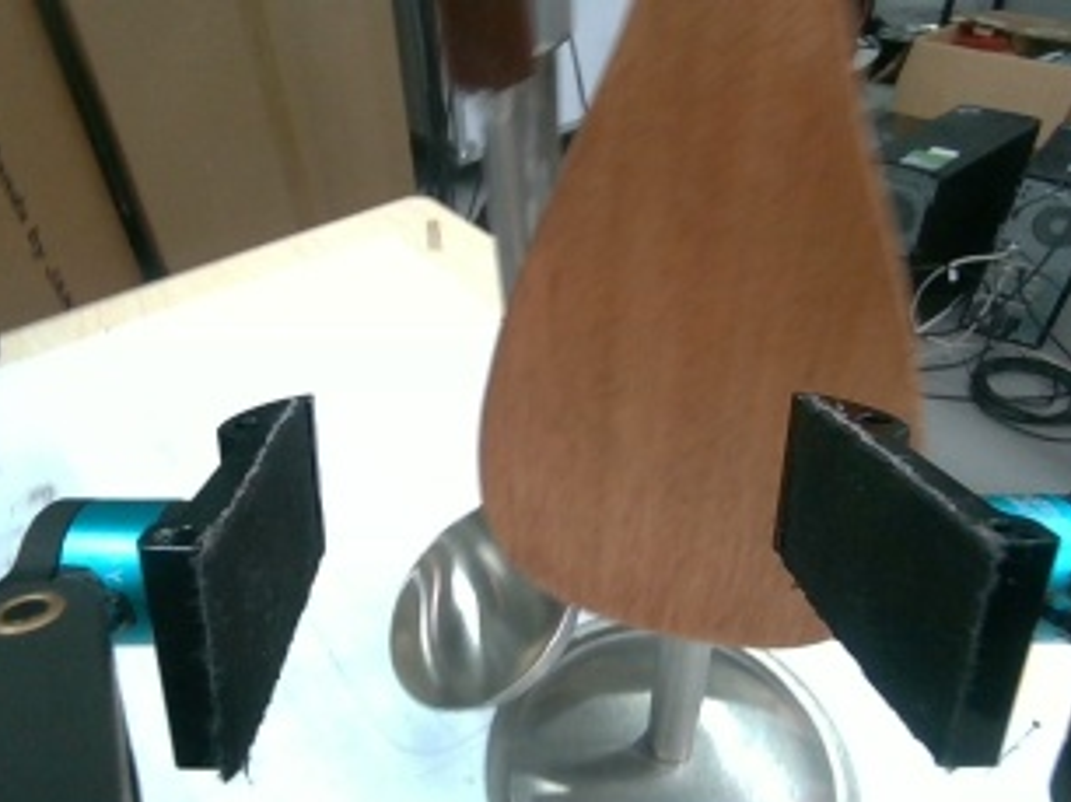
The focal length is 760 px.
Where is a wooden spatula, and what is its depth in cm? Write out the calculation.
Location: (705, 302)
Edges: (537, 240), (915, 378)
Size in pixels = √((915 − 537)² + (378 − 240)²) = 402 px
Physical size ≈ 5.8 cm
Depth = focal length × physical size ÷ size in pixels = 760 × 5.8 ÷ 402 = 11.0 cm
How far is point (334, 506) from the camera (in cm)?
44.6
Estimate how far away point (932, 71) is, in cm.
221.2
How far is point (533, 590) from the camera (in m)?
0.225
